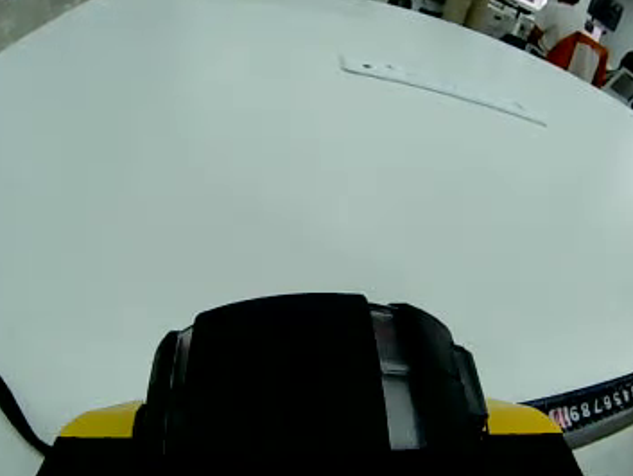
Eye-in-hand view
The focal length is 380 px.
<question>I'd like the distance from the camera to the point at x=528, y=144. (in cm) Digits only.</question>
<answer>32.4</answer>
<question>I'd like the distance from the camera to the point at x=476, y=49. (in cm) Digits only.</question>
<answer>54.5</answer>
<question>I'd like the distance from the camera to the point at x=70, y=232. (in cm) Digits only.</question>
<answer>17.3</answer>
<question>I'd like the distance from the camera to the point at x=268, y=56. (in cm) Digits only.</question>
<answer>35.6</answer>
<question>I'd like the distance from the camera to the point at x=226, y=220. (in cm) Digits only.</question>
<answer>19.7</answer>
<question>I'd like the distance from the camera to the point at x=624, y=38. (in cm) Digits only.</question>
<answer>353.9</answer>
